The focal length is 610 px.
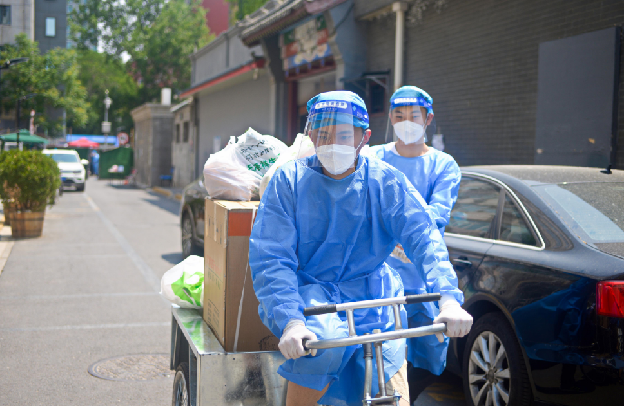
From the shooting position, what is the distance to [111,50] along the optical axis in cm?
5403

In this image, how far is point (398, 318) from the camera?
2.09 metres

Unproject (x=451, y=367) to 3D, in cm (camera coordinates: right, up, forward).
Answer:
(97, -115, 425)

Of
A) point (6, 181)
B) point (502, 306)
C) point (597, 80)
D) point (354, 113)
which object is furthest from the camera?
point (6, 181)

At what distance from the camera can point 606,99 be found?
799 cm

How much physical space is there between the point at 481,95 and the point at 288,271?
29.5 feet

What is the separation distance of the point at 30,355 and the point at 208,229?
269 cm

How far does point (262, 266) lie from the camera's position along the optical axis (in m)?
2.26

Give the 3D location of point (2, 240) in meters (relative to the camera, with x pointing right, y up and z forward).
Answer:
(-6.00, -0.74, 11.83)

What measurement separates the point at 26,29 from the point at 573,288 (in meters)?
23.6

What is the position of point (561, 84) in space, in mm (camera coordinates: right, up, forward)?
(3576, 1698, 8734)

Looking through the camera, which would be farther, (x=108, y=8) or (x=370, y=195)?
(x=108, y=8)

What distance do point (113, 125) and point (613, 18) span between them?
64.0 meters

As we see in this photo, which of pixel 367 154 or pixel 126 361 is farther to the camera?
pixel 126 361

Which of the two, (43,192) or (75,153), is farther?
(75,153)

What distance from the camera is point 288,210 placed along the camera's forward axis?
2.36 metres

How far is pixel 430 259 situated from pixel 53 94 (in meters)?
41.5

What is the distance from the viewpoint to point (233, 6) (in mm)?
37343

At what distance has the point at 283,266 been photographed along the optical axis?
2236 millimetres

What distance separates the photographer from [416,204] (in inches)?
97.4

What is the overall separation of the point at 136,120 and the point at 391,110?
40698 millimetres

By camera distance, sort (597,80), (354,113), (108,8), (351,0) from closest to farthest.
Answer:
1. (354,113)
2. (597,80)
3. (351,0)
4. (108,8)

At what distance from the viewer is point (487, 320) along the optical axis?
3844 millimetres
